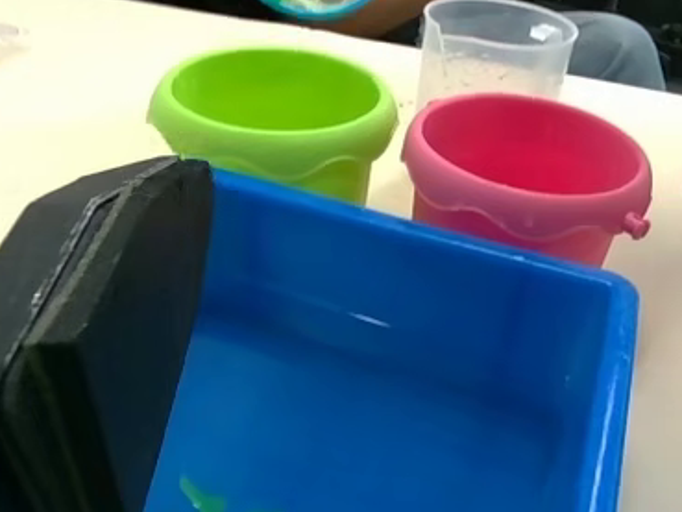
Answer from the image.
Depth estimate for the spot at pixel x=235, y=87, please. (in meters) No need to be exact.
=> I'd say 0.40m.
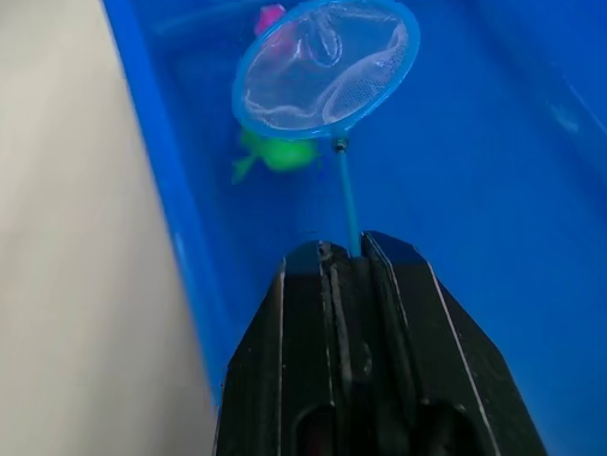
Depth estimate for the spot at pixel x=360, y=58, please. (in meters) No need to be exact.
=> I'd say 0.18m.
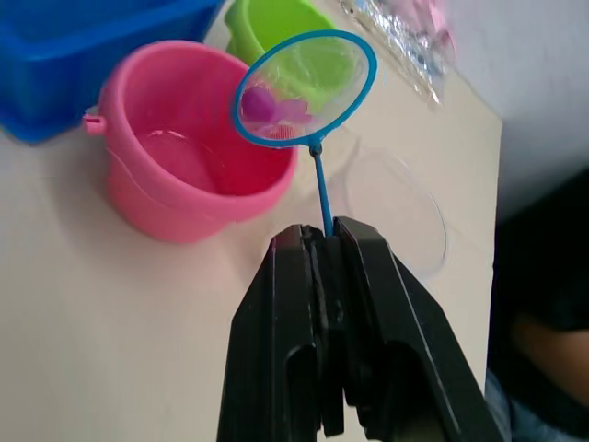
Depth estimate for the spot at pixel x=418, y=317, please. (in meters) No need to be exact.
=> I'd say 0.06m.
